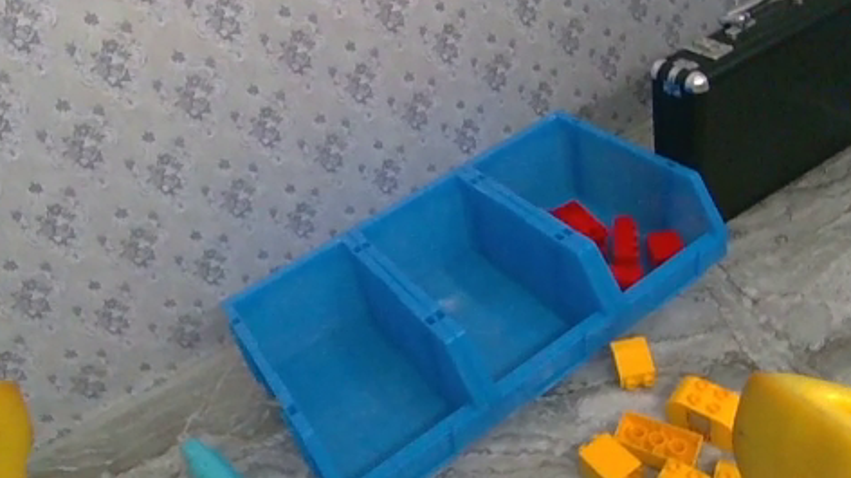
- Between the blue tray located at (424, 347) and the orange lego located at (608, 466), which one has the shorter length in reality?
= orange lego
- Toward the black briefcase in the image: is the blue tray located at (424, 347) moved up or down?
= up
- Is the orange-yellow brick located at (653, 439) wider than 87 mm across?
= no
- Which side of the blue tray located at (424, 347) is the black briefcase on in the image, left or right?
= right
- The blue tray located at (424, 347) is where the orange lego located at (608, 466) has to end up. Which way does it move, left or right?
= left
